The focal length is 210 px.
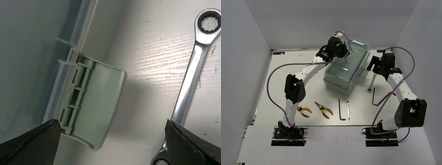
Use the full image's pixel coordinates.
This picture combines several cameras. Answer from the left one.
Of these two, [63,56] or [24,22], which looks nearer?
[24,22]

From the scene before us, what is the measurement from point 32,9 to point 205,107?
228mm

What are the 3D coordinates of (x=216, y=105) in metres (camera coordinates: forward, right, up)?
(0.265, 0.138, -0.030)

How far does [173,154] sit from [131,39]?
21.1 cm

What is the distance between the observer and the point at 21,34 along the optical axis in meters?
0.176

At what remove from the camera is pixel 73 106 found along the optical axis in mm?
220

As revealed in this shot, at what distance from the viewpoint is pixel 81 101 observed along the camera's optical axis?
22.7cm

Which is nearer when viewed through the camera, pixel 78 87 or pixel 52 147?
pixel 52 147

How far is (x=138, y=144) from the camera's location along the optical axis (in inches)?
11.77

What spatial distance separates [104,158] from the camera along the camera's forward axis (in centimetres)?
31.6

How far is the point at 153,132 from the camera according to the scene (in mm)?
292

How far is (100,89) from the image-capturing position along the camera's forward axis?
0.714ft

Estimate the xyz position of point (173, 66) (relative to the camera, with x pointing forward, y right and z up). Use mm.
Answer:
(287, 86, 21)

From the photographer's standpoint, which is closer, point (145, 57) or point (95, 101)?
point (95, 101)

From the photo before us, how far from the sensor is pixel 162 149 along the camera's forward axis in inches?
11.25

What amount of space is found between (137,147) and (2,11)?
23.2 centimetres

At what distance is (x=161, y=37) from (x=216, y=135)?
0.492ft
